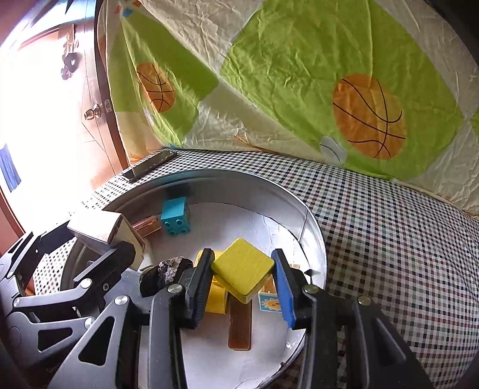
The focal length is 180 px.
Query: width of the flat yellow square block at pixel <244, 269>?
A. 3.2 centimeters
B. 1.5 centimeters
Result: A
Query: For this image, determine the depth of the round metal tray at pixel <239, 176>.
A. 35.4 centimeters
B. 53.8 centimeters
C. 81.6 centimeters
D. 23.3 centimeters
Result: D
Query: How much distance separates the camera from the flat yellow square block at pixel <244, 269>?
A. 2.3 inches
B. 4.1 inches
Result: B
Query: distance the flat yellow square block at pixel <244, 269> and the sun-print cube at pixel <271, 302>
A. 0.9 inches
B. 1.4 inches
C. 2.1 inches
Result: C
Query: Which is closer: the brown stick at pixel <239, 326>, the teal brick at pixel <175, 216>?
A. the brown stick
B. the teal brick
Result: A
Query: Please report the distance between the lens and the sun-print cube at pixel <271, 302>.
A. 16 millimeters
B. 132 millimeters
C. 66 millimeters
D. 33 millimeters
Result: B
